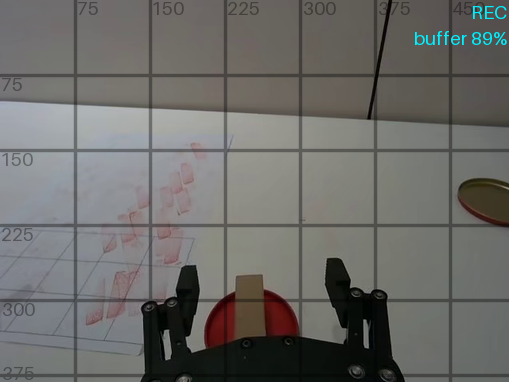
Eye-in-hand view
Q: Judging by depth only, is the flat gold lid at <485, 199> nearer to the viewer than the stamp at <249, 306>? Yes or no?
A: no
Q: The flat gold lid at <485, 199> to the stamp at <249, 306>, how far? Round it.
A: 28 cm
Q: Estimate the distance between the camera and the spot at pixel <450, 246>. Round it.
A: 28 cm
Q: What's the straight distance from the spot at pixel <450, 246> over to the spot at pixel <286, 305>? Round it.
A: 16 cm
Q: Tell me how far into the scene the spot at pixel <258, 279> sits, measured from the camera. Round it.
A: 21 cm
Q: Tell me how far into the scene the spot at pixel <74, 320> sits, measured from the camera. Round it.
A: 24 cm
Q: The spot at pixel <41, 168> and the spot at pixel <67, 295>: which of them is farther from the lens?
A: the spot at pixel <41, 168>
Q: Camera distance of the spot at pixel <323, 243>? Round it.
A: 29 cm
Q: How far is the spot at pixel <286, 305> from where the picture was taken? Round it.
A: 23 cm
